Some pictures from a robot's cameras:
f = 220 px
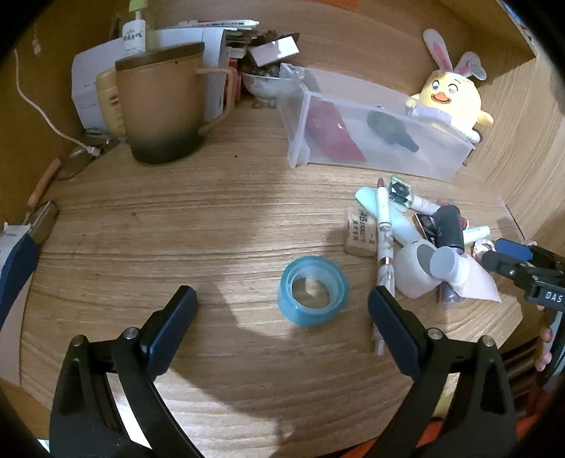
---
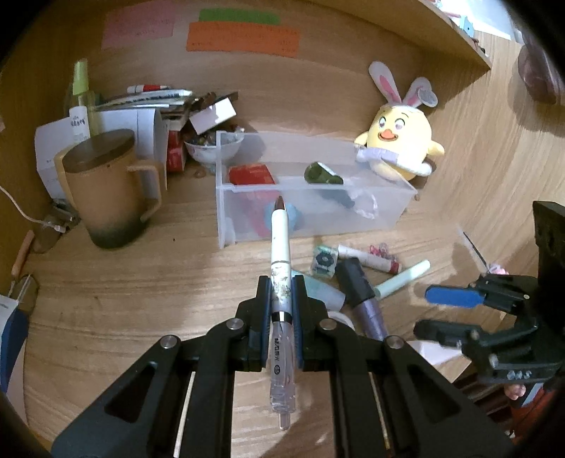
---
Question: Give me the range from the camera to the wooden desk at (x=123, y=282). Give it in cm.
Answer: about 17.2 centimetres

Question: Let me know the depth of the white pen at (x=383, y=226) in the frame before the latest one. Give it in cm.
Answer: about 14.7 centimetres

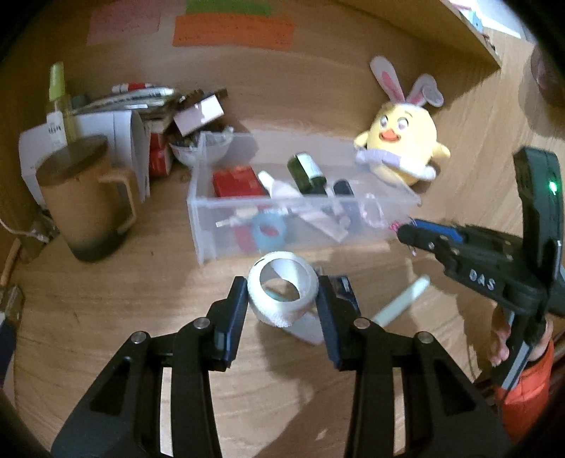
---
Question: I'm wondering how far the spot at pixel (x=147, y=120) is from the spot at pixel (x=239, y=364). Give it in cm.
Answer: about 30.2 centimetres

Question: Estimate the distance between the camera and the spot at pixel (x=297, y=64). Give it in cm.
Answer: about 31.4 centimetres

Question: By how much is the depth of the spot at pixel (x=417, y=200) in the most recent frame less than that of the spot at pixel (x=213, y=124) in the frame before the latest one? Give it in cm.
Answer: 8.1 centimetres

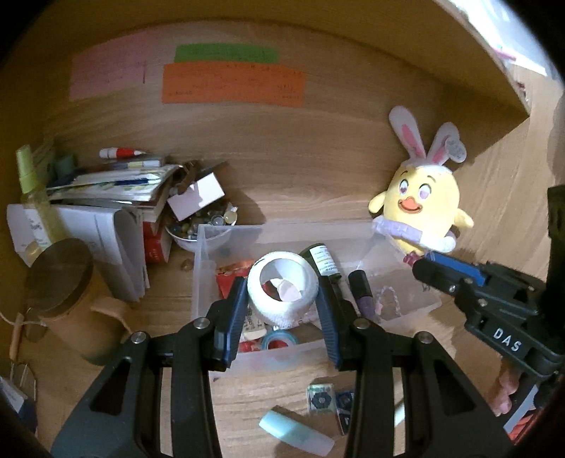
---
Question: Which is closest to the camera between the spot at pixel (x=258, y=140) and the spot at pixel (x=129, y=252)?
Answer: the spot at pixel (x=129, y=252)

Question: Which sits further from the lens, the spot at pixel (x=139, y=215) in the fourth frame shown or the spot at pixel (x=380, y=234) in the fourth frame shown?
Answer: the spot at pixel (x=380, y=234) in the fourth frame shown

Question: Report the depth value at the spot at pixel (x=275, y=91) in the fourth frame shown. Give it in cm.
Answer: about 27.3 centimetres

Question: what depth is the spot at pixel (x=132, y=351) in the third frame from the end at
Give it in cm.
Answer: about 12.6 centimetres

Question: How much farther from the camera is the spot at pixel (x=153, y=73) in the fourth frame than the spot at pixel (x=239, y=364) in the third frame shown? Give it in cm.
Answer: 6.6 centimetres

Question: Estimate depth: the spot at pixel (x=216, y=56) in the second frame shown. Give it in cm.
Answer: about 28.7 centimetres

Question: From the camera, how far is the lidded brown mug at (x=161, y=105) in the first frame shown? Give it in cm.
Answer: about 14.2 centimetres

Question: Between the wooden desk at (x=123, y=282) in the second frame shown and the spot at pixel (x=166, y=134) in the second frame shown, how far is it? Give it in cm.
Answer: about 21.3 centimetres

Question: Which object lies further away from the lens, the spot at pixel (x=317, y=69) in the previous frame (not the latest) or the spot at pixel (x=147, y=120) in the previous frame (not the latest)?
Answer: the spot at pixel (x=317, y=69) in the previous frame (not the latest)

